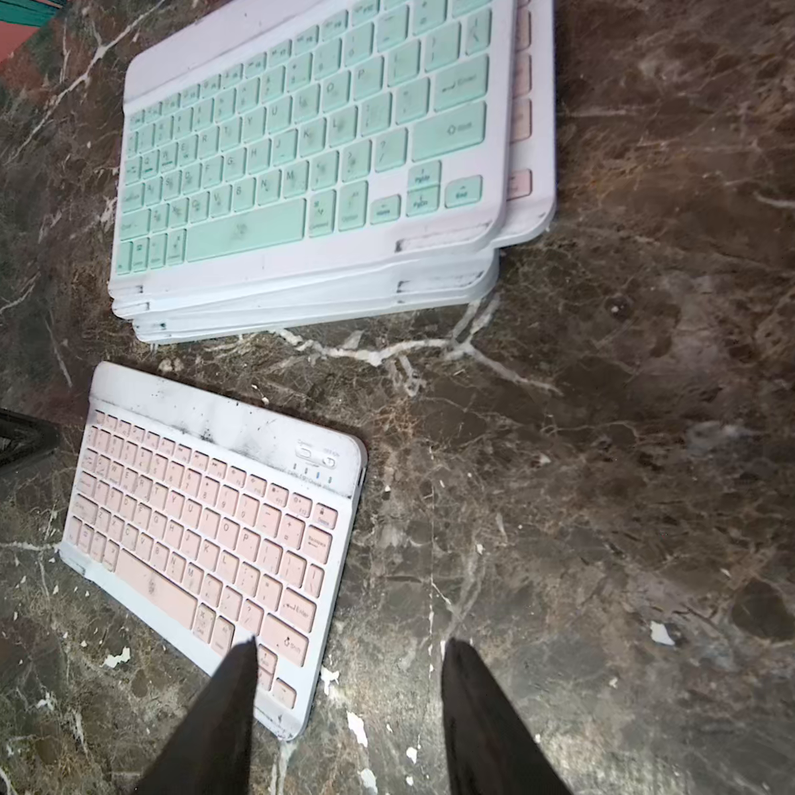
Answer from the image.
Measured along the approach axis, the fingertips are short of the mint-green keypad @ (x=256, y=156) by 0.189 m.
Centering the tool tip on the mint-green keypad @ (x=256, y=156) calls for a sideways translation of 0.047 m to the left.
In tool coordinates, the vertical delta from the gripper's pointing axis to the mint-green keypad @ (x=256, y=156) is 0.094 m up.
